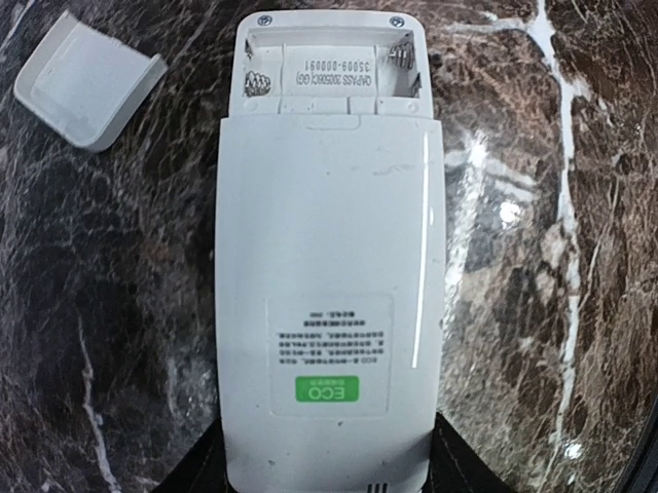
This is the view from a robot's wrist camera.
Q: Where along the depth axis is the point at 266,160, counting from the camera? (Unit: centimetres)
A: 7.9 centimetres, roughly.
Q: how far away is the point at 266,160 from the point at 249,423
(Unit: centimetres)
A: I get 6.4 centimetres.
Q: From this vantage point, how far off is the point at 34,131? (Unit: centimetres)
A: The depth is 9.5 centimetres.
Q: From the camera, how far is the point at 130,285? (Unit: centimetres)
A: About 9.6 centimetres.
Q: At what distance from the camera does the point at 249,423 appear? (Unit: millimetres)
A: The depth is 79 millimetres.
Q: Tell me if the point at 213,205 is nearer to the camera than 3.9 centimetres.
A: No
